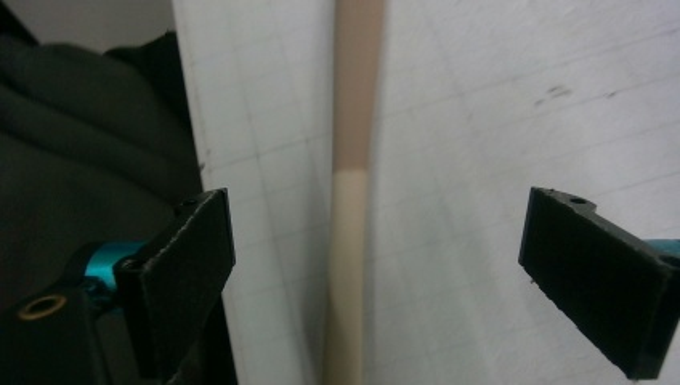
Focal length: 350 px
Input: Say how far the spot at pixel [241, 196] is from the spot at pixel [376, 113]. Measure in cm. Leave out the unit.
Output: 7.1
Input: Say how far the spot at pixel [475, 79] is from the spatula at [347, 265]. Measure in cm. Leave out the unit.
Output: 9.9
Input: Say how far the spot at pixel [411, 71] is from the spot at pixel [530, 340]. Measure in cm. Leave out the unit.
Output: 12.1
